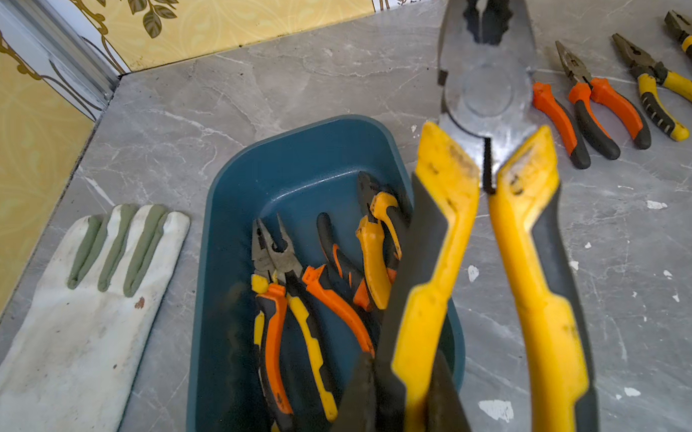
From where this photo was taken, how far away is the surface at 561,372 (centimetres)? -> 6.4
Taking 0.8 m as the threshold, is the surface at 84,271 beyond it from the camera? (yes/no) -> no
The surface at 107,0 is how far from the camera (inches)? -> 20.3
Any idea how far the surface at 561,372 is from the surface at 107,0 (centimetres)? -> 67.9
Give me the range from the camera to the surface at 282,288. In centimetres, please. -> 27.5
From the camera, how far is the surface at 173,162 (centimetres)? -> 44.0
